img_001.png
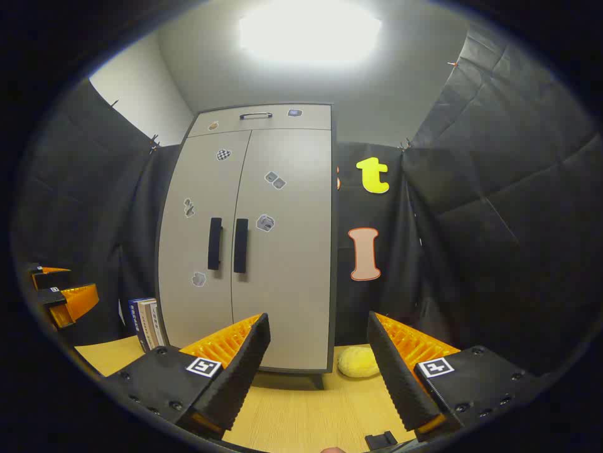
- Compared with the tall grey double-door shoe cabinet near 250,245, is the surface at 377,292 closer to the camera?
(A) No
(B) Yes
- A
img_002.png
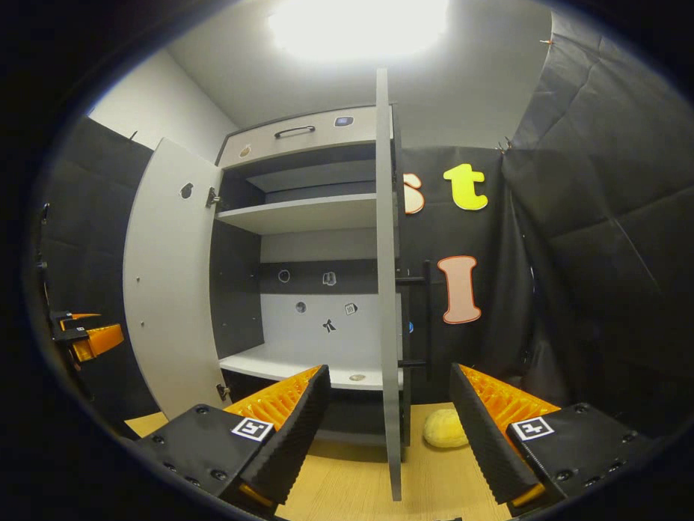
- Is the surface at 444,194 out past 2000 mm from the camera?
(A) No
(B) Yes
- A
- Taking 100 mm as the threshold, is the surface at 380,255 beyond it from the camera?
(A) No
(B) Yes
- B
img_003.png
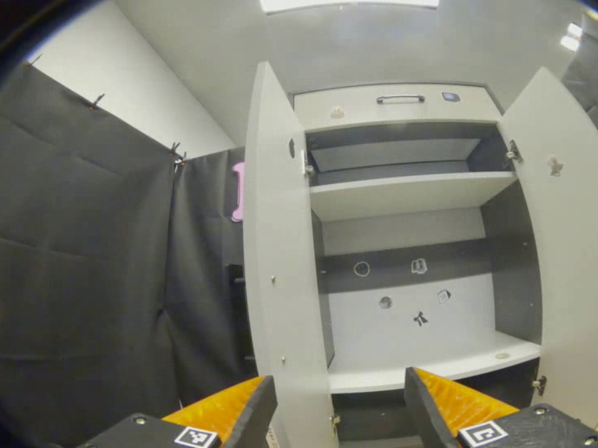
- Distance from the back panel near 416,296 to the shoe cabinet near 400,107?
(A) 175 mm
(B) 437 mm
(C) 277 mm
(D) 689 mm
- A
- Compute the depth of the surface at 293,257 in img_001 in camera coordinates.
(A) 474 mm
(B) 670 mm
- A
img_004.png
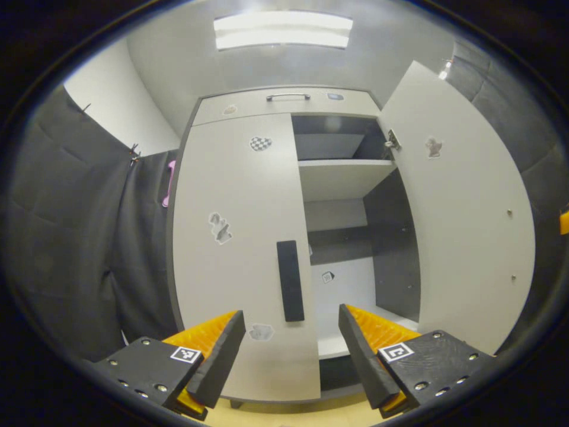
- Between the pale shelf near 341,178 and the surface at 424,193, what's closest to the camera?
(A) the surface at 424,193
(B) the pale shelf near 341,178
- A
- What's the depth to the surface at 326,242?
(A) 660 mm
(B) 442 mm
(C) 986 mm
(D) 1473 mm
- A
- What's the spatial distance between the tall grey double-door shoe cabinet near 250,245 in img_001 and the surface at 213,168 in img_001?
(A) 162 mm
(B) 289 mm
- B
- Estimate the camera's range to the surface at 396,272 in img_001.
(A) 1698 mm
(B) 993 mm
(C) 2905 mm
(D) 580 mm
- B
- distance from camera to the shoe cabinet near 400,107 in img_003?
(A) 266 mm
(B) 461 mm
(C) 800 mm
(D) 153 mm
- D
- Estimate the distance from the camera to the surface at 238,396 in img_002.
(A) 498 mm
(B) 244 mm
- A
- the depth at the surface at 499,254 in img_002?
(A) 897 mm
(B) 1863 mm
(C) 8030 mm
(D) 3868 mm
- A
